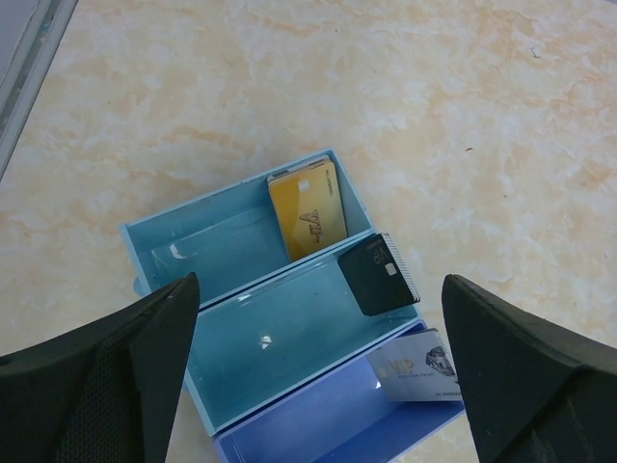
Estimate the true distance between the spot at pixel (197, 133) and the spot at pixel (263, 87). A rough figure will do.
Approx. 3 in.

how far away is the spot at pixel (102, 344) from the camera in this shot
A rough figure will do.
Approx. 3 in.

Relative to the camera, is the spot at pixel (337, 344) farther off than the spot at pixel (340, 98)? Yes or no?
No.

Distance, the spot at pixel (102, 344) to the spot at pixel (340, 98)? A rough figure will do.
Approx. 15 in.

closer to camera: the spot at pixel (263, 87) or the spot at pixel (92, 298)?
The spot at pixel (92, 298).

How far is the spot at pixel (153, 159) from where the picture was taken? A rough figure will do.
Approx. 15 in.

Checking: how far is the spot at pixel (92, 298) from the spot at pixel (337, 344)? A rough figure will do.
Approx. 8 in.

Would you say the spot at pixel (197, 133) lies more than 30 in from where the camera is? Yes or no?
No.

